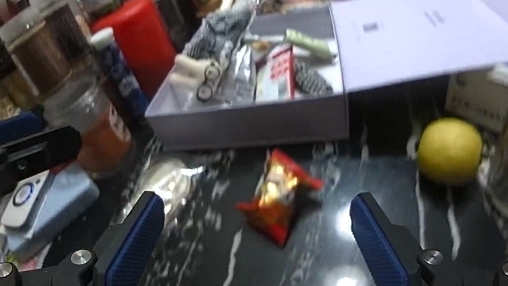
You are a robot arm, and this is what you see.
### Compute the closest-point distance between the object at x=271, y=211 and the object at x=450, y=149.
0.08 m.

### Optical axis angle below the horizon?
43°.

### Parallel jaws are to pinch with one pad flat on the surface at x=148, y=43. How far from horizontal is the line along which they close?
0°.

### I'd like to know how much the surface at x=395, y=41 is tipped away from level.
5°.

